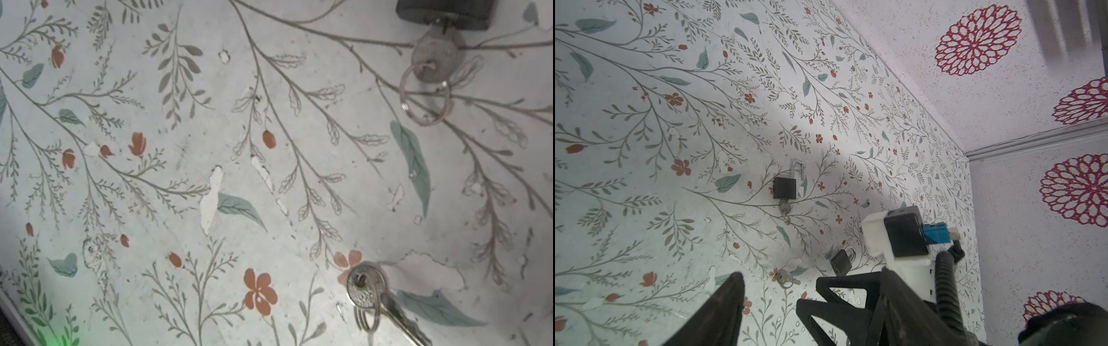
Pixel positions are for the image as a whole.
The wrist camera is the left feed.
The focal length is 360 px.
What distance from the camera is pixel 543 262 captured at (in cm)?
10.6

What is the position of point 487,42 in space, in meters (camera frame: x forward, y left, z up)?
(0.116, -0.073, 0.042)

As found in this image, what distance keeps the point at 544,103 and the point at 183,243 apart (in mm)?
165

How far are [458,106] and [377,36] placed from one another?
0.04 m

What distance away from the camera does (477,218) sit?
11.7 centimetres

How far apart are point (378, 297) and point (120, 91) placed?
167 mm

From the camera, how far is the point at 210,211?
180mm

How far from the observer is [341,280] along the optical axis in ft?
0.47

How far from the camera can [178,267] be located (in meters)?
0.19

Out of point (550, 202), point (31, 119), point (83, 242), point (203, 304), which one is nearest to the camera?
point (550, 202)

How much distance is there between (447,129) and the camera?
0.12 metres

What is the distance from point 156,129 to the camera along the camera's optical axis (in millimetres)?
198

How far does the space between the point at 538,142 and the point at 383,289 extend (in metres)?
0.07

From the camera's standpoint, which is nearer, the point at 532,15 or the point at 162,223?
the point at 532,15

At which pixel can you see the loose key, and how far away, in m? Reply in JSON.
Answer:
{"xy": [373, 302], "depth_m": 0.135}

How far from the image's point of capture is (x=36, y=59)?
0.25 metres

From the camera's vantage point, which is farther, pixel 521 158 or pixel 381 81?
pixel 381 81

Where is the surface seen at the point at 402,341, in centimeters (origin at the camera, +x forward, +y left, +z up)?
(13.1, -4.9, -6.1)
